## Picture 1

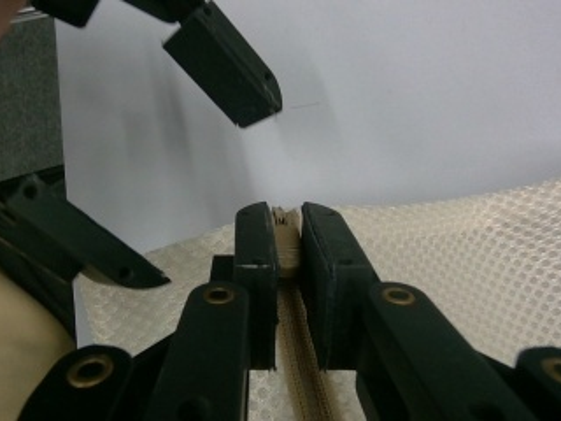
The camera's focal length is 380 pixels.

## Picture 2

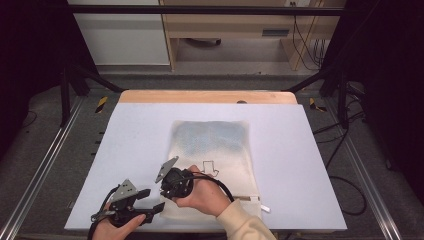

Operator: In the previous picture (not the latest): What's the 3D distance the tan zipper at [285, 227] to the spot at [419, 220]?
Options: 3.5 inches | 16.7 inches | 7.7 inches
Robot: 3.5 inches
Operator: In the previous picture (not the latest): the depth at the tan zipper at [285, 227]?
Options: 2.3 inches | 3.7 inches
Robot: 3.7 inches
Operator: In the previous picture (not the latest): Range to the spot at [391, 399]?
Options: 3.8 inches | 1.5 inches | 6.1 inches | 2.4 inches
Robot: 2.4 inches
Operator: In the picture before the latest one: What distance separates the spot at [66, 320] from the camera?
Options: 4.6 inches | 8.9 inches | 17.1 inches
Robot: 8.9 inches
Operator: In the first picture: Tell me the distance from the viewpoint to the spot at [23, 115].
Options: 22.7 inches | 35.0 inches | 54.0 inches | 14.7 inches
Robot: 35.0 inches
